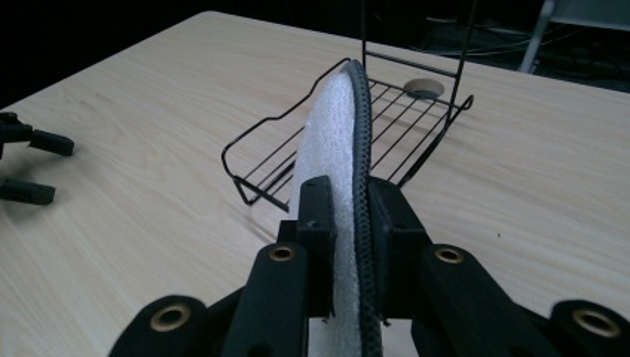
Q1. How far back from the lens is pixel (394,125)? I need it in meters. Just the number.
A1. 0.357

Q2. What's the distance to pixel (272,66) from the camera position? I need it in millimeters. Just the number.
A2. 487

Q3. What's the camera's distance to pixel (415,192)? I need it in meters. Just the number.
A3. 0.291

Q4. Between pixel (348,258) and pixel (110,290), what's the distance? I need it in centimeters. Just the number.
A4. 26.2

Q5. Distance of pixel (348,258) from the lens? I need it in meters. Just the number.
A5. 0.086

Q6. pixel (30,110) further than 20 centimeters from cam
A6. Yes

